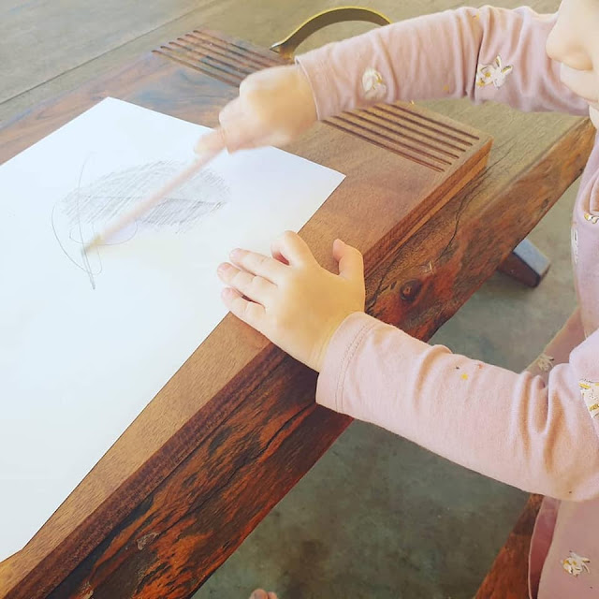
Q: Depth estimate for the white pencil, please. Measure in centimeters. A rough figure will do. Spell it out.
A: sixty-five centimetres
